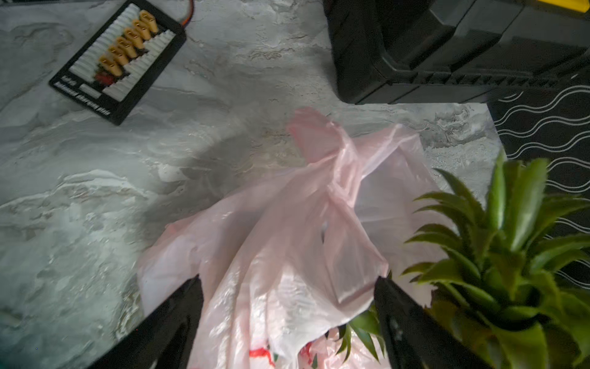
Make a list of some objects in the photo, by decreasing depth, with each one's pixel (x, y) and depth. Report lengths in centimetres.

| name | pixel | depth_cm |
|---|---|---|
| black plastic toolbox | [384, 51] | 23.6 |
| black parallel charging board | [108, 75] | 23.2 |

